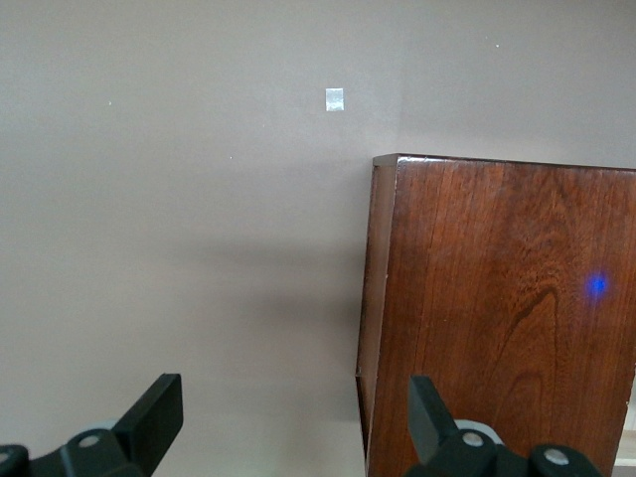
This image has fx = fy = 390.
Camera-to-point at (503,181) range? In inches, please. 13 in
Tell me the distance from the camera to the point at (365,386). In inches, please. 19 in
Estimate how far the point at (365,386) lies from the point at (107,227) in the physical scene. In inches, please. 17 in
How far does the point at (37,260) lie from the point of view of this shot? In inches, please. 23 in
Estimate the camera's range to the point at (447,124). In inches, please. 21 in
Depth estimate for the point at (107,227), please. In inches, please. 22 in
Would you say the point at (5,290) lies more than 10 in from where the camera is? Yes
